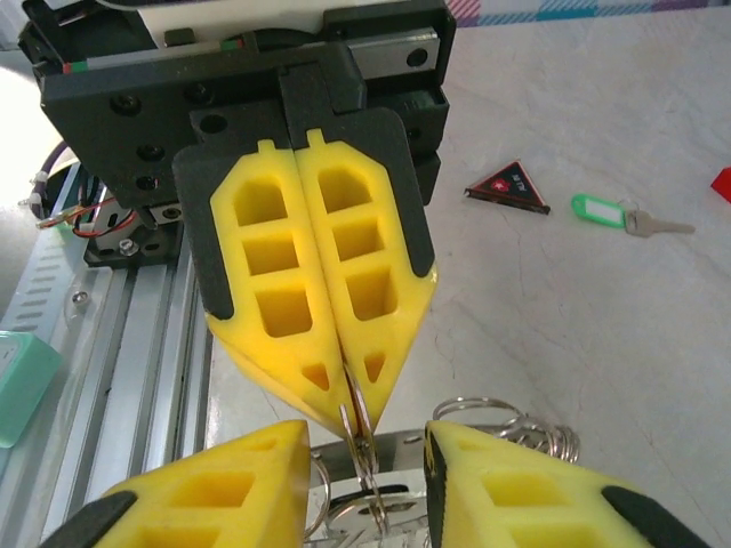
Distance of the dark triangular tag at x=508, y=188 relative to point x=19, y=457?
384 millimeters

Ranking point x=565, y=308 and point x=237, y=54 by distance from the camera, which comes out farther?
point x=565, y=308

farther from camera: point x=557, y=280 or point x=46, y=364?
point x=557, y=280

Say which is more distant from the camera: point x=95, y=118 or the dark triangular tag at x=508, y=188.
the dark triangular tag at x=508, y=188

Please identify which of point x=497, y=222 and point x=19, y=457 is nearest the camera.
point x=19, y=457

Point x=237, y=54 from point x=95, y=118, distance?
35 millimeters

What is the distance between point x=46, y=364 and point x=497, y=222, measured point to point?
331 millimeters

